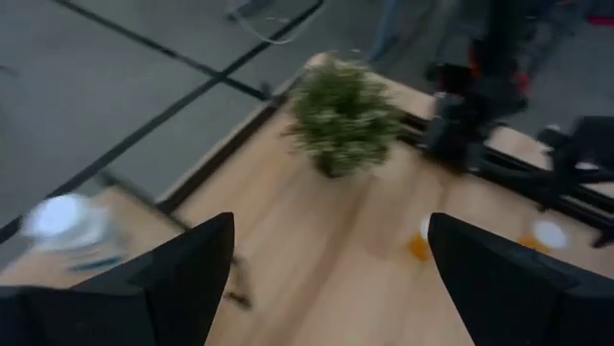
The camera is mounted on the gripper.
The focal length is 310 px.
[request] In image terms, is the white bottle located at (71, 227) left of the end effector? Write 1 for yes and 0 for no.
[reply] 1
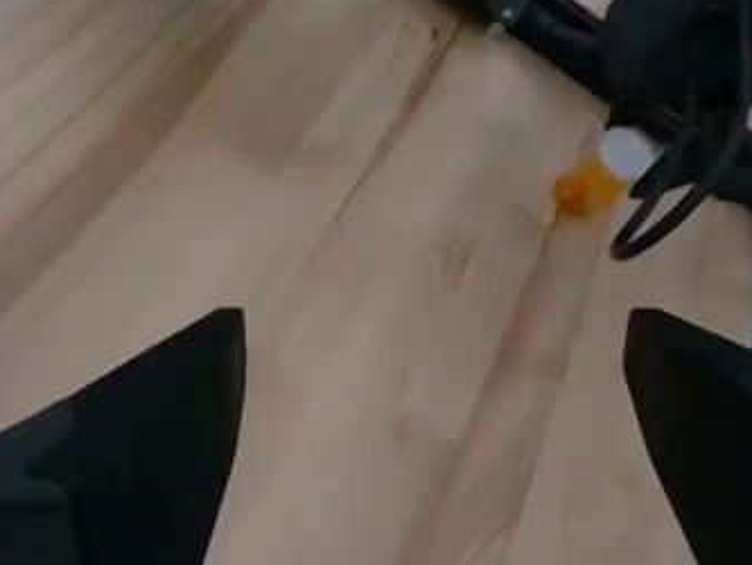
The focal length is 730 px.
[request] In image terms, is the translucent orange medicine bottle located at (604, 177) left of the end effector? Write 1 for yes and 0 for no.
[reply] 0
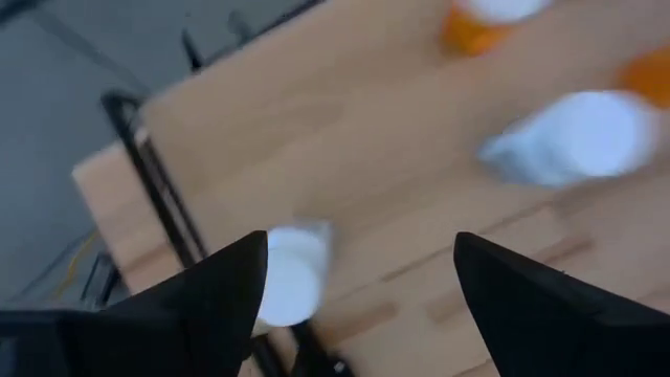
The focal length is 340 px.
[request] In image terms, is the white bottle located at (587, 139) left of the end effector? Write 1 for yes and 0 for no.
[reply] 0
